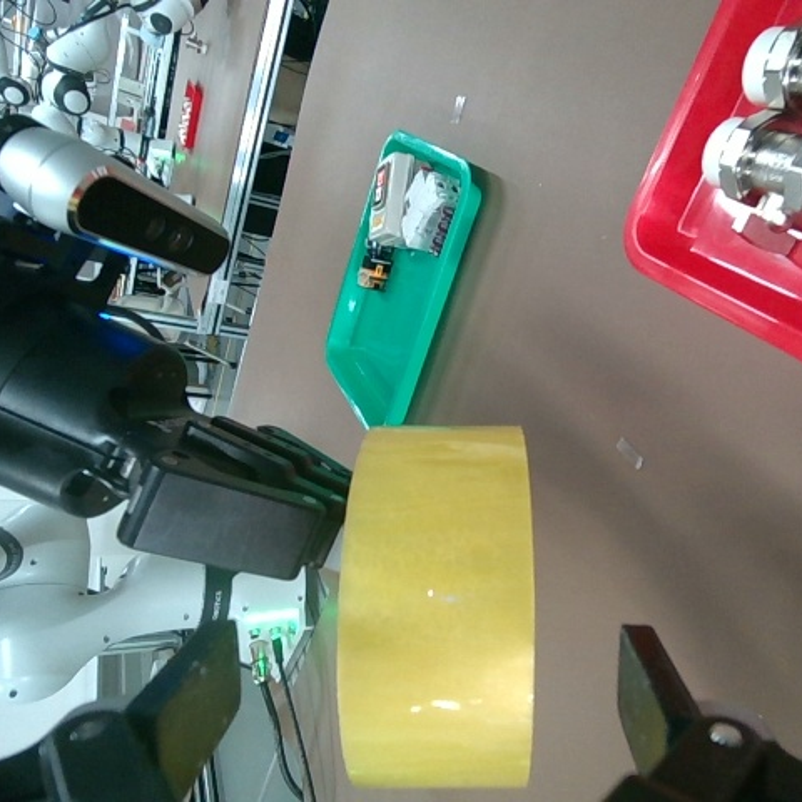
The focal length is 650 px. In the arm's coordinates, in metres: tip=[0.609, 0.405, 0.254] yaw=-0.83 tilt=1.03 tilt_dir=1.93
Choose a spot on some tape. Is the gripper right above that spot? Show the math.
Tape: at (438, 602)
Spot straight below the gripper: (436, 638)
Offset right in the image ≈ 0.002 m
Offset up in the image ≈ 0.009 m
Image right, in the arm's axes = (cos(yaw), sin(yaw)) = (cos(-0.83), sin(-0.83)) = (0.675, -0.738)
Image up, in the arm's axes = (-sin(yaw), cos(yaw)) = (0.738, 0.675)
Move = offset right * image right + offset up * image up = 0.002 * (0.675, -0.738) + 0.009 * (0.738, 0.675) = (0.008, 0.005) m
Target = tip + move = (0.609, 0.405) + (0.008, 0.005) = (0.617, 0.410) m
Length of the move = sqrt(0.008^2 + 0.005^2) = 0.009 m
Lined up (within 0.02 m)? 0.009 < 0.02, so yes
